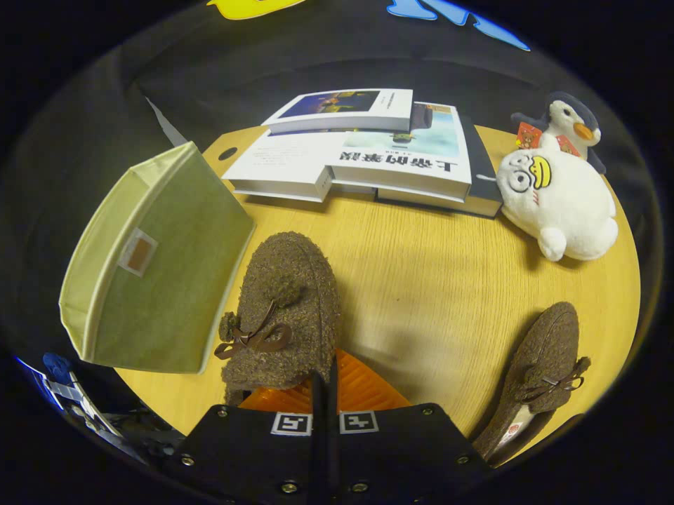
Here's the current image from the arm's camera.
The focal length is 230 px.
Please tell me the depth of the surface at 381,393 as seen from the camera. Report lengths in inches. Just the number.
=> 3.3
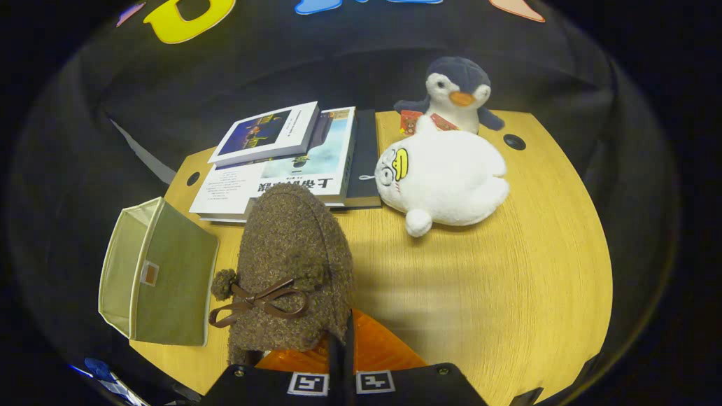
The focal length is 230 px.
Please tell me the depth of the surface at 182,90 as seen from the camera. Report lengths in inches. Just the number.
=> 19.5
